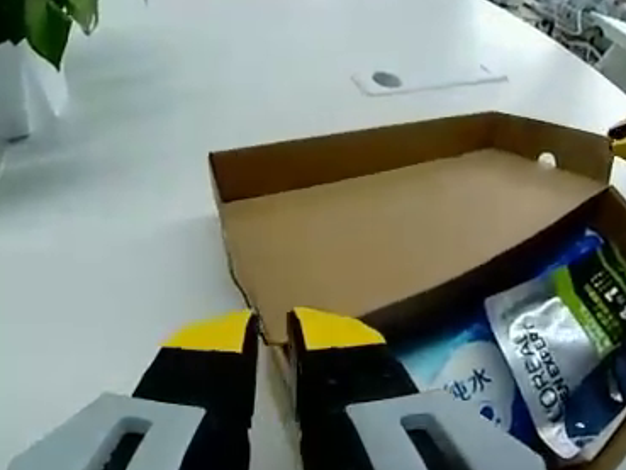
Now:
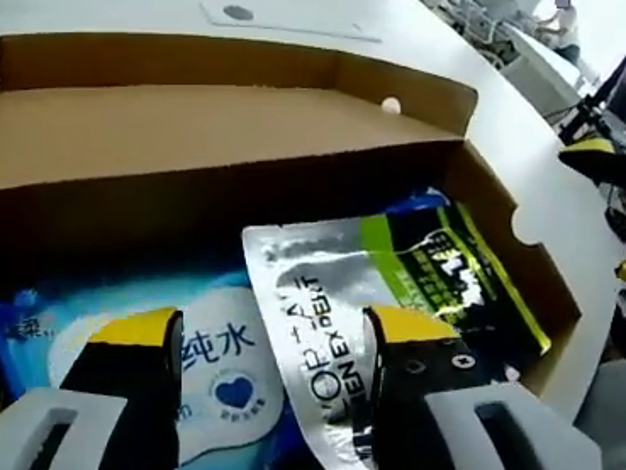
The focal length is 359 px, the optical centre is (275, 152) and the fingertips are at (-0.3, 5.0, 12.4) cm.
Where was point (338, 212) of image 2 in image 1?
[532, 268]
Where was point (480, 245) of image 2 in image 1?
out of view
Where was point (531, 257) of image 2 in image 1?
out of view
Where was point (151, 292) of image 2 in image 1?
[416, 361]
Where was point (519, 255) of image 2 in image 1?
out of view
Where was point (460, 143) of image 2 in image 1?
[607, 190]
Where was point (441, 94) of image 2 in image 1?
[588, 146]
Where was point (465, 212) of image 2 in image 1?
[615, 247]
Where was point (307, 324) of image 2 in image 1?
[532, 358]
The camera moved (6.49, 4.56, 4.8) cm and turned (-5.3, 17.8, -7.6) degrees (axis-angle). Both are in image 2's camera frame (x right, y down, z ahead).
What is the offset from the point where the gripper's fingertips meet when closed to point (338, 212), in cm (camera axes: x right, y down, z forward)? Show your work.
Same point in image 1: (532, 268)
Lens distortion: too large to triangulate
Depth: about 19.7 cm
Right of the camera = (x - centre x) * depth / focal length = (338 - 275) * 19.7 / 359 = 3.5 cm
Down from the camera = (y - centre y) * depth / focal length = (212 - 152) * 19.7 / 359 = 3.3 cm
From the fingertips = (right, down, depth) - fingertips = (3.5, 3.3, 19.7) - (-0.3, 5.0, 12.4) = (3.8, -1.7, 7.3) cm
Between the fingers? no
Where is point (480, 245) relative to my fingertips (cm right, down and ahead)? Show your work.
Same point in image 1: out of view, so can't triangulate
Depth: about 19.7 cm
Right of the camera: about 13.1 cm
Down from the camera: about 5.9 cm
From the fingertips = (right, down, depth) - fingertips = (13.1, 5.9, 19.7) - (-0.3, 5.0, 12.4) = (13.4, 0.9, 7.3) cm
Between the fingers? no
